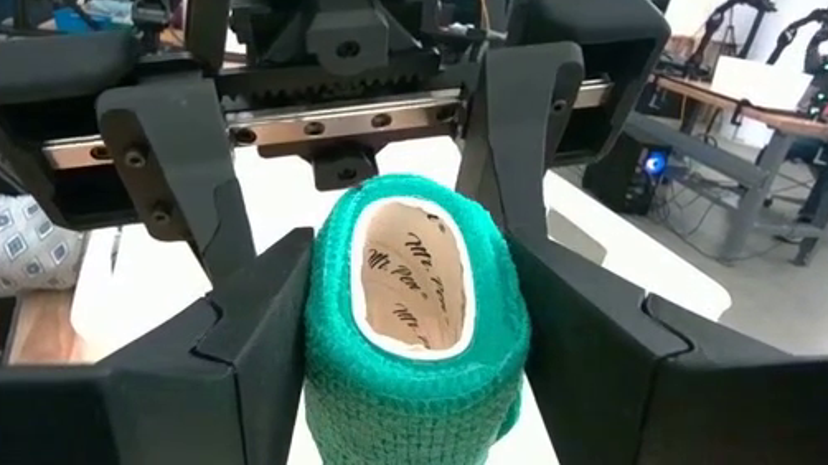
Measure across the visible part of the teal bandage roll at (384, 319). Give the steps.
True size: about 3.7 cm
Edges: (305, 319), (526, 319)
Size in pixels = 526 - 305 = 221 px
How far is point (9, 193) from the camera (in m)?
0.584
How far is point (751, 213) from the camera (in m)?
2.872
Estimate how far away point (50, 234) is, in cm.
51.2
